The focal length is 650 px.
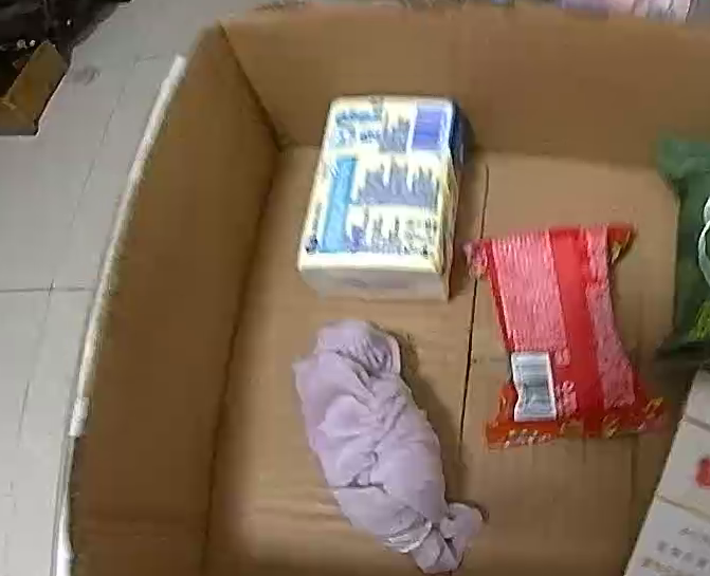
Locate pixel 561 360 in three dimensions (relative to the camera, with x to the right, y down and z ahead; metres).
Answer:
(0.088, 0.030, 0.268)

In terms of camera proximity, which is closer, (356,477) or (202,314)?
(356,477)

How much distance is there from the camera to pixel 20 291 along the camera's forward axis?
1.311m

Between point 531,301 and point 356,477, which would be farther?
point 531,301

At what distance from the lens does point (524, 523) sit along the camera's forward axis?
0.267 m

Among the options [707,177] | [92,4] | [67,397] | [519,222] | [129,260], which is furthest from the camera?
[92,4]

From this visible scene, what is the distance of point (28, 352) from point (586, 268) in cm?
126.0

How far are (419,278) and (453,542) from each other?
0.117 meters

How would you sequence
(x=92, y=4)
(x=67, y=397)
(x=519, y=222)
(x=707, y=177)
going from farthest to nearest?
(x=92, y=4) → (x=67, y=397) → (x=519, y=222) → (x=707, y=177)

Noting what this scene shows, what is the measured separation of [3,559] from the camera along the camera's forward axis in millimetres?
1099

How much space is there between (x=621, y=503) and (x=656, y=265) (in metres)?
0.122

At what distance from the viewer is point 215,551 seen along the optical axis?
11.36 inches

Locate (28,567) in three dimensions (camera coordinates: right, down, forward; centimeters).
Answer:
(-67.4, 48.1, 108.1)

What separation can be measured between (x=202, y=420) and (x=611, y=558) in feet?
0.655

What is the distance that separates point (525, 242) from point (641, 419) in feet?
0.320

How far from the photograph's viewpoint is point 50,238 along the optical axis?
4.402 feet

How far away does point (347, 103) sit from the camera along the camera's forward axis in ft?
1.039

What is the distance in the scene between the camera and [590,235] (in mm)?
283

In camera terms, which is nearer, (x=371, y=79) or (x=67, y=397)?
(x=371, y=79)

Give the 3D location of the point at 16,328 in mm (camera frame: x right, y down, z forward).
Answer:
(-739, 38, 1278)

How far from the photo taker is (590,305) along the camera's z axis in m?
0.270

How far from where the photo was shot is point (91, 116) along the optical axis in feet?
4.776

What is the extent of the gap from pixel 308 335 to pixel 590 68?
0.184 m
